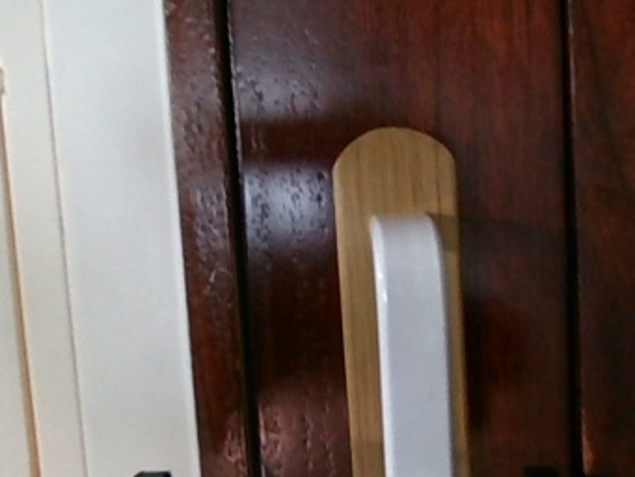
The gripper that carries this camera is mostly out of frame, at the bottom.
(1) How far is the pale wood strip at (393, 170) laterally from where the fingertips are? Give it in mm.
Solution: Right 12 millimeters.
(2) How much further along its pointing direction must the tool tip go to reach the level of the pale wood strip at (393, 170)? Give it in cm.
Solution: 1.7 centimeters.
